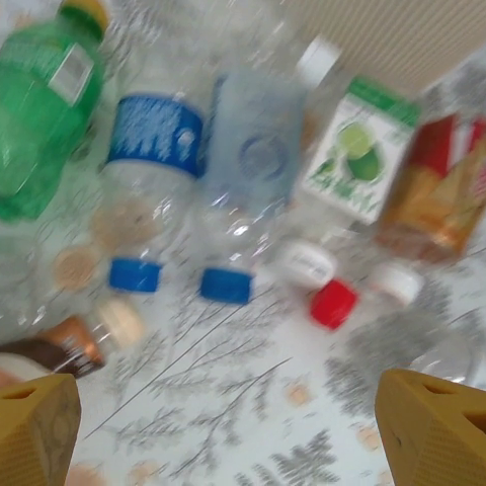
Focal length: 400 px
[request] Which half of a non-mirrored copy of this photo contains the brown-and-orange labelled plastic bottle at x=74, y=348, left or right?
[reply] left
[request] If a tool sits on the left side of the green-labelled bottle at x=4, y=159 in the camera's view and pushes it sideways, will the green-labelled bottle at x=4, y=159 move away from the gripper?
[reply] no
